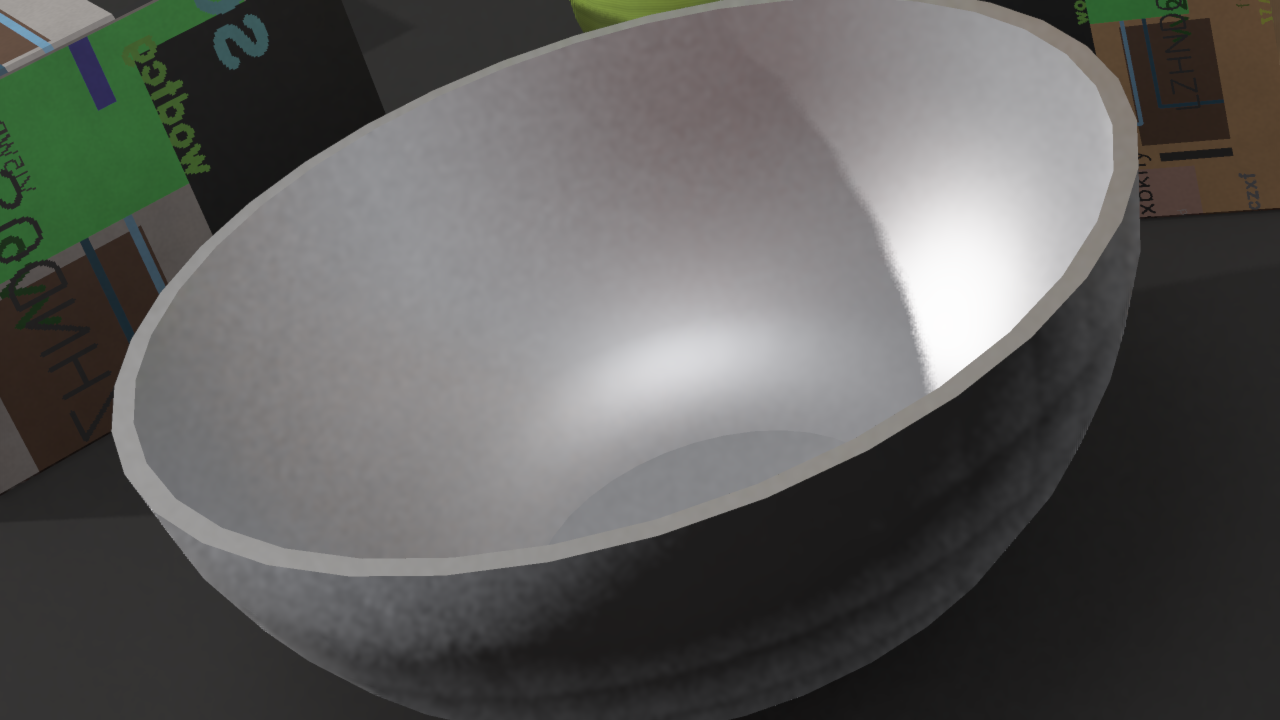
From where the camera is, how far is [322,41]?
1.334ft

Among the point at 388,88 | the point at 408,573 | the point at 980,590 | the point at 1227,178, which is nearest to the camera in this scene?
the point at 408,573

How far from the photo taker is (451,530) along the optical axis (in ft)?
1.097

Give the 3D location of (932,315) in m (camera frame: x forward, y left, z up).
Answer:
(0.334, -0.044, 0.007)

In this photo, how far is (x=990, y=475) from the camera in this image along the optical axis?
0.251 m

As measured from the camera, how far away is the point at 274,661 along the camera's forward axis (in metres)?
0.335

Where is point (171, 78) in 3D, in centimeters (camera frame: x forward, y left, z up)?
(39.3, 8.2, 4.9)

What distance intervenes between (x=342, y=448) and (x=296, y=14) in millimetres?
103

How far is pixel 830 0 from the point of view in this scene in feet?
1.105

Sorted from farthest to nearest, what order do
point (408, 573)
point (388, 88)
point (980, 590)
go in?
point (388, 88)
point (980, 590)
point (408, 573)

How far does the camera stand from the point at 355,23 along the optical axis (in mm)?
548

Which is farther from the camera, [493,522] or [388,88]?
[388,88]

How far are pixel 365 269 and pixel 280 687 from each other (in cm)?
6.5

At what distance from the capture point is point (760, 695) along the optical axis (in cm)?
26.5

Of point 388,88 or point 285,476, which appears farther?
point 388,88

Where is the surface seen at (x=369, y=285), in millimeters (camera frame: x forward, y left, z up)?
(346, 42, 11)

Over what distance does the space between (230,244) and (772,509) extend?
0.403ft

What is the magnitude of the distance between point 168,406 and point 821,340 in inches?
3.99

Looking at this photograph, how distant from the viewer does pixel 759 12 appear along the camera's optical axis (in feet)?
1.127

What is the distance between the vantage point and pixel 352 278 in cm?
34.5

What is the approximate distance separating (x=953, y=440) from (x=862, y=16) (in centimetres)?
11.0

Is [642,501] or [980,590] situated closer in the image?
[980,590]

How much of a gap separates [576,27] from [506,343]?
0.552 feet
